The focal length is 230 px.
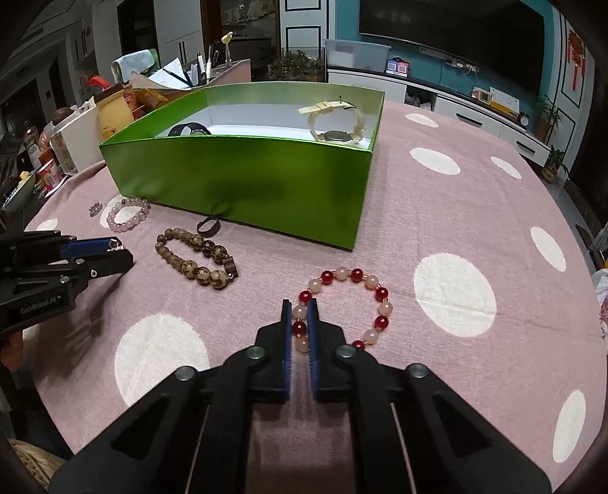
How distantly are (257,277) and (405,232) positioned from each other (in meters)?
0.12

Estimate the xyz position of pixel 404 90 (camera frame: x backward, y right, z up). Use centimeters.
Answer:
(-130.1, 75.9, 114.2)

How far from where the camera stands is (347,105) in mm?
216

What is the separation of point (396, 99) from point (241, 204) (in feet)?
5.87

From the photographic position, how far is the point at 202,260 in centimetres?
15.7

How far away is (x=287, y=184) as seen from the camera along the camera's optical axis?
13.4 cm

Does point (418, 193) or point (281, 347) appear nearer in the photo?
point (281, 347)

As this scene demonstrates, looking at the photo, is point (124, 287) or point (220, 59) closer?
point (124, 287)

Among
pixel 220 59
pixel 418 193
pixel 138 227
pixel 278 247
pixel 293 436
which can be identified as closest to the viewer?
pixel 293 436

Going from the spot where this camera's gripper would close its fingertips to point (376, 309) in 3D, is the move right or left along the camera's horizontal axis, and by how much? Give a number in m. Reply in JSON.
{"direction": "right", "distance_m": 0.043}

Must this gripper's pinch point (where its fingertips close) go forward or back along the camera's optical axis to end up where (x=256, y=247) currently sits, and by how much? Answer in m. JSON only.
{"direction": "forward", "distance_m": 0.035}

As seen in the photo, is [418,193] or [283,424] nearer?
[283,424]

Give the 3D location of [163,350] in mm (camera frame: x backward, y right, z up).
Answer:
(-112, -82, -62)

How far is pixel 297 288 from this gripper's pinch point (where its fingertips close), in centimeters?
1.7

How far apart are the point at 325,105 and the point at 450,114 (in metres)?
1.74

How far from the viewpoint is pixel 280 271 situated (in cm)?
15.0

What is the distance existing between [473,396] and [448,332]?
46 millimetres

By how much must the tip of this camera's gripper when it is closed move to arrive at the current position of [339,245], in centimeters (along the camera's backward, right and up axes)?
(-2.9, 2.5, 3.8)

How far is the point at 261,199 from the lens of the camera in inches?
5.95

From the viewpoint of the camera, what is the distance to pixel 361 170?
11.2 centimetres

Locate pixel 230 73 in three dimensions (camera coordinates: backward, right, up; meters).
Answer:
(-0.404, -0.158, 0.392)

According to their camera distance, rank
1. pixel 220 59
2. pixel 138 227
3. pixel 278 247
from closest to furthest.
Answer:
pixel 278 247 → pixel 138 227 → pixel 220 59

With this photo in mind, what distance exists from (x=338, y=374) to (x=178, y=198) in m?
0.18

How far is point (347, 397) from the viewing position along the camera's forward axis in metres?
0.06

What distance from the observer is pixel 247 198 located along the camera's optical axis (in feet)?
0.51

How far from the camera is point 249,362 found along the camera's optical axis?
73 millimetres
